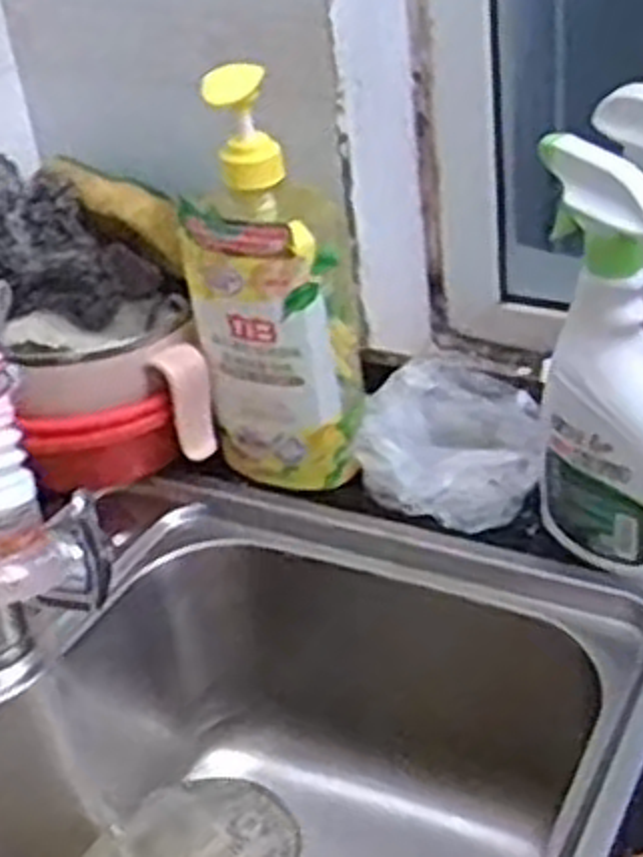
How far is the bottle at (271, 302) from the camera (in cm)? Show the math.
Edge pixels: (241, 61), (296, 491)
Physical size ≈ 26.9 cm
Apparent size = √((296 - 241)² + (491 - 61)²) = 434 px
Focal length ≈ 1230 px
Depth = focal length × physical size / apparent size = 1230 × 26.9 / 434 = 76.2 cm
